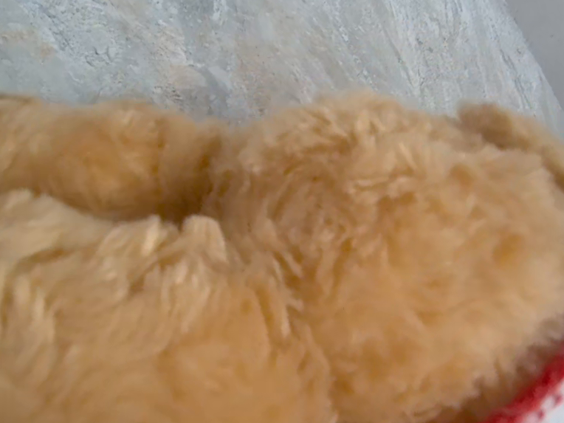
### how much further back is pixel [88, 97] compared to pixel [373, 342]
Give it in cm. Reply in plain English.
by 14.2 cm

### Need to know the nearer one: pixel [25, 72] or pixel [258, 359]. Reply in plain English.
Pixel [258, 359], I think.

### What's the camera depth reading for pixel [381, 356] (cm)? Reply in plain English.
Depth: 6.9 cm.

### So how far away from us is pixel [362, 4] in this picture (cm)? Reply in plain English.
Somewhere near 37.7 cm.

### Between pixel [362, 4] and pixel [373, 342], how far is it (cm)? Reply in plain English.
approx 34.8 cm

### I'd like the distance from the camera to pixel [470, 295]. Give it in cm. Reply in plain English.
7.3 cm.

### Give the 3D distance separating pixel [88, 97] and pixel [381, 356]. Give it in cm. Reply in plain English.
It comes to 18.2 cm.

